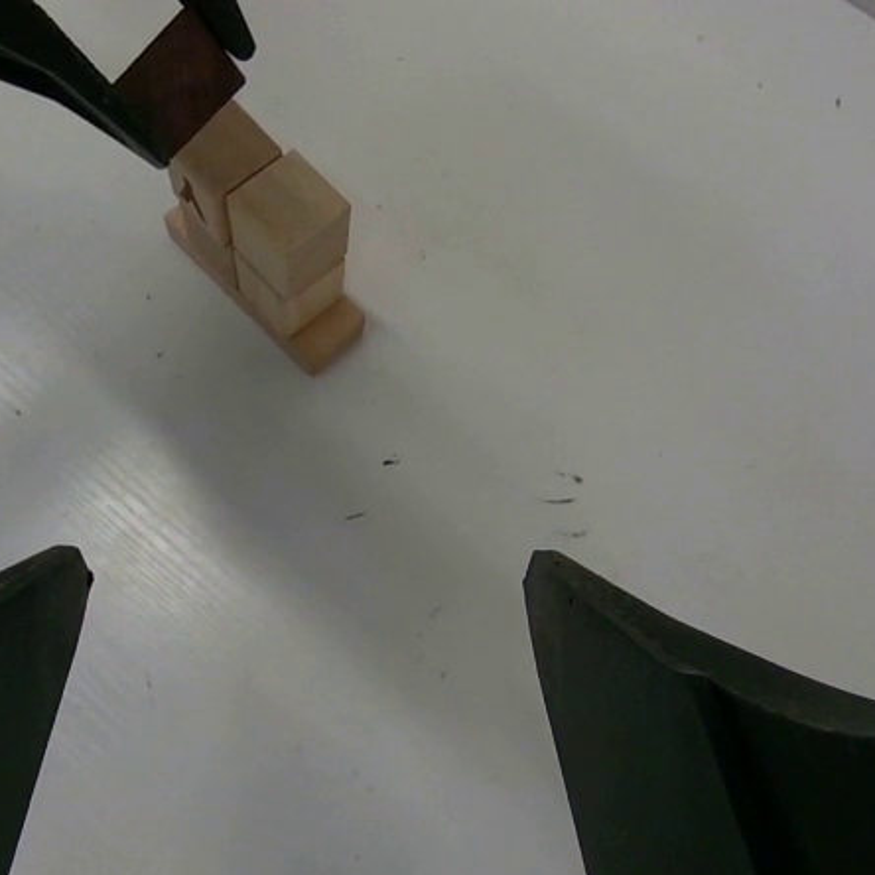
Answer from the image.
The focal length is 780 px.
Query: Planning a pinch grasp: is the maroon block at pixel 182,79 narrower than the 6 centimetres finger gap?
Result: yes
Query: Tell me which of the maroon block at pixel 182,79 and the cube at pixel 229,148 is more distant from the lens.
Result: The cube is the more distant one.
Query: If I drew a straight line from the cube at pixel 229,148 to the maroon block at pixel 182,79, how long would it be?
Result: Somewhere around 6 centimetres.
